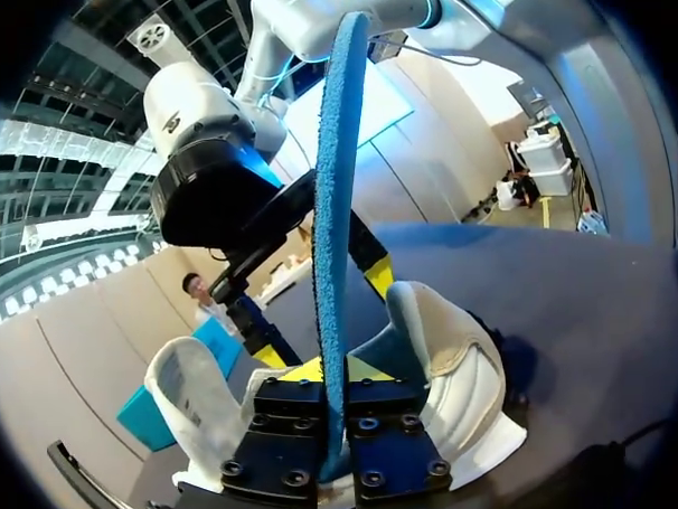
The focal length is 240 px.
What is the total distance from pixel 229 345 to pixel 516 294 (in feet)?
2.335

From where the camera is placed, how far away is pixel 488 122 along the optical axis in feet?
6.956

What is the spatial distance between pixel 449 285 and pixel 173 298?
110.83 inches

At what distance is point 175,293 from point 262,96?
255.2cm

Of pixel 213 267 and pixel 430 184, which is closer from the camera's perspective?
pixel 430 184

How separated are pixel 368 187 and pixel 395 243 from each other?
158.1cm

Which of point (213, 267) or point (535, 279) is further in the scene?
point (213, 267)

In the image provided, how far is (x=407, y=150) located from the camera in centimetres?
199.9

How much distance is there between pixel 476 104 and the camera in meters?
2.067

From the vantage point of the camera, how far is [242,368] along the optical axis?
502 millimetres

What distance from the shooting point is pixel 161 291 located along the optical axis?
208.3 centimetres

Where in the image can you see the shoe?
[458, 373]

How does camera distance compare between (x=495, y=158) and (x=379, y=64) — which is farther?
(x=495, y=158)

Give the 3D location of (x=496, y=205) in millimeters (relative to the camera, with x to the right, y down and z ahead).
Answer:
(1651, -536, 2058)

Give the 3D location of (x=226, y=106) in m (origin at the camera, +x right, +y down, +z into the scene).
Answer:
(-0.102, -0.137, 0.168)

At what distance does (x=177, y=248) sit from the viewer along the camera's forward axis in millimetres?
2496

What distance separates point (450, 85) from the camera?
6.412 ft

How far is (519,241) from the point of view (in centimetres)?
24.2
